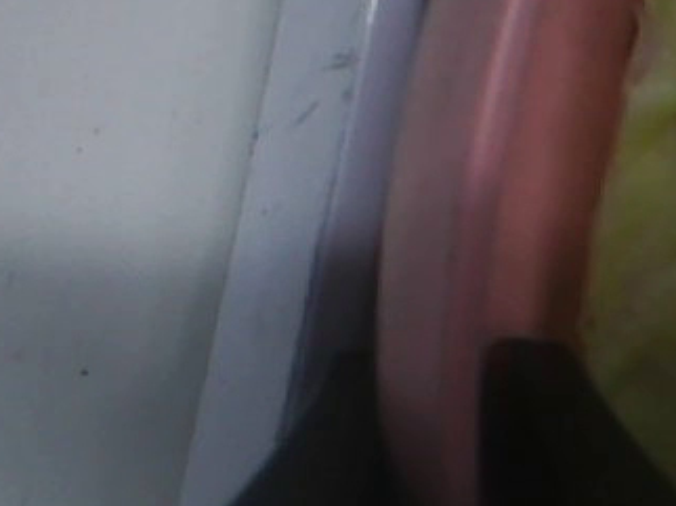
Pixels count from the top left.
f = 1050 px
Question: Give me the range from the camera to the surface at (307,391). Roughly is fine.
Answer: 13 centimeters

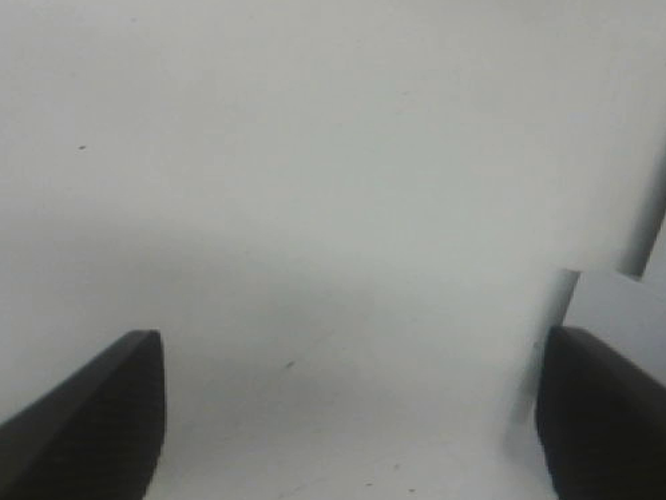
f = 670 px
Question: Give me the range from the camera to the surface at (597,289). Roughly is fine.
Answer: 29 centimeters

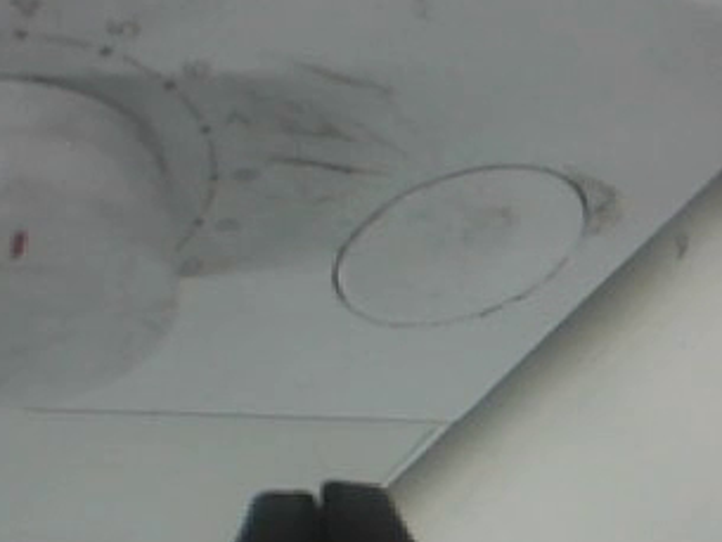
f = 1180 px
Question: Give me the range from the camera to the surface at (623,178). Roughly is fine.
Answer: 16 centimeters

